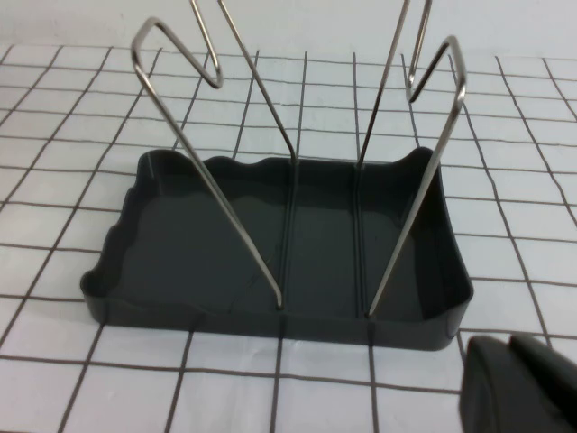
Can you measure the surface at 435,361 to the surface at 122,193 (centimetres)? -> 24.4
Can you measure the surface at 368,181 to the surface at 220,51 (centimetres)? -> 26.1
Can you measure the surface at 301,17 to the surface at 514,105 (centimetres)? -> 22.5
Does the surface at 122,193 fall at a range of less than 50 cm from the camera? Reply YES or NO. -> YES
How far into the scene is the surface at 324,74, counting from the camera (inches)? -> 21.6
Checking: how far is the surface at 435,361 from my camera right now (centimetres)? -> 31.0
